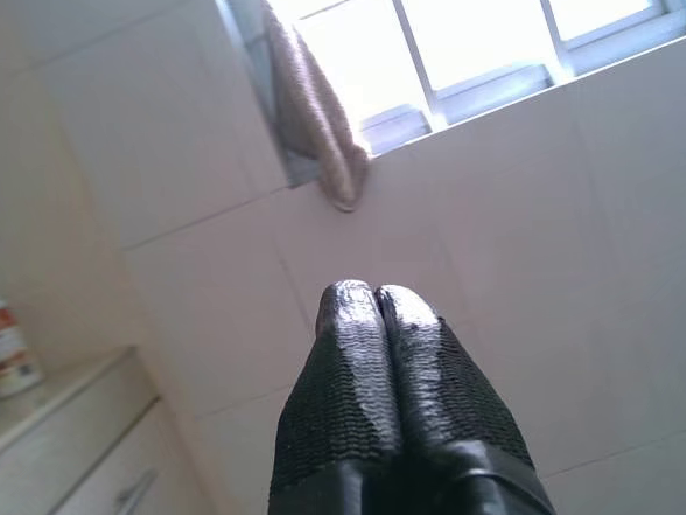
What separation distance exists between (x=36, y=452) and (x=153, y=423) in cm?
19.0

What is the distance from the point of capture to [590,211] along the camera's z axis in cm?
57.6

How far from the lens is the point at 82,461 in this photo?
1.477 ft

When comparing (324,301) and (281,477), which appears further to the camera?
(324,301)

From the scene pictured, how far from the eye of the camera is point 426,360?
0.07 metres

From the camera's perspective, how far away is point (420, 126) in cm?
64.9

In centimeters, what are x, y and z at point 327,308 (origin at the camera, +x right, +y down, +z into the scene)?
(-0.3, 0.9, 8.0)

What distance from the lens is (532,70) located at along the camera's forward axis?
2.129 ft

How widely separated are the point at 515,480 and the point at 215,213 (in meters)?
0.57

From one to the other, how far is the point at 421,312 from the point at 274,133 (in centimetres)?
54.9

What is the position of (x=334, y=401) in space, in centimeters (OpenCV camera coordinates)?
(-0.1, 1.8, 6.1)

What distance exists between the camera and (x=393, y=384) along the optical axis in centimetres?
6.5

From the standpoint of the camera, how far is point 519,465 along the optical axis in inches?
2.40

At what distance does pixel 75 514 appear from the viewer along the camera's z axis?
1.384 ft

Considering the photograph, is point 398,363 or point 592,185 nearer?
point 398,363

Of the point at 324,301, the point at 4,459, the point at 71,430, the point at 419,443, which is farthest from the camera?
the point at 71,430

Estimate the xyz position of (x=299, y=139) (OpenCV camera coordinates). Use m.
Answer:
(-0.057, -0.155, 0.624)

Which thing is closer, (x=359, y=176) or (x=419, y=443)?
(x=419, y=443)

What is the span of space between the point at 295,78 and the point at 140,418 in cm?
44.8

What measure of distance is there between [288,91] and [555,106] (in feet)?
1.06

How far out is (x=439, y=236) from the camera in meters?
0.58

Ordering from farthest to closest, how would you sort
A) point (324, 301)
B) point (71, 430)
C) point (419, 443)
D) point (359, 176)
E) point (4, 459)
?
point (359, 176) → point (71, 430) → point (4, 459) → point (324, 301) → point (419, 443)
